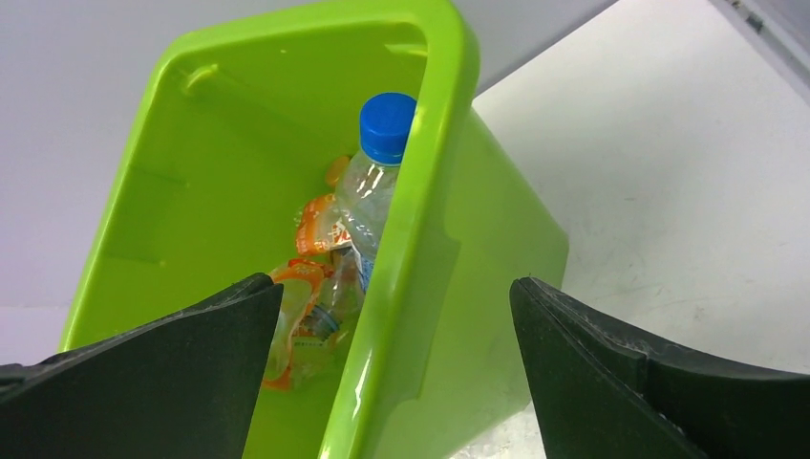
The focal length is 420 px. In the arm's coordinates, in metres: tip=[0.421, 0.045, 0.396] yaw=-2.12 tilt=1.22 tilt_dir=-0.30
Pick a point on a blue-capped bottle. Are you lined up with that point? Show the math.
Blue-capped bottle: at (377, 182)
Spot straight below the gripper: (417, 284)
Offset right in the picture: about -0.037 m
Offset up in the picture: about 0.058 m
Picture right, in the arm's axes = (cos(yaw), sin(yaw)) = (cos(-2.12), sin(-2.12)) = (-0.522, -0.853)
Picture up, in the arm's axes = (-sin(yaw), cos(yaw)) = (0.853, -0.522)
Move = offset right * picture right + offset up * picture up = -0.037 * (-0.522, -0.853) + 0.058 * (0.853, -0.522) = (0.069, 0.001) m
New position = tip + move = (0.421, 0.045) + (0.069, 0.001) = (0.490, 0.046) m
Distance to move = sqrt(0.069^2 + 0.001^2) = 0.069 m
Lined up (within 0.02 m)? 0.069 >= 0.02, so no
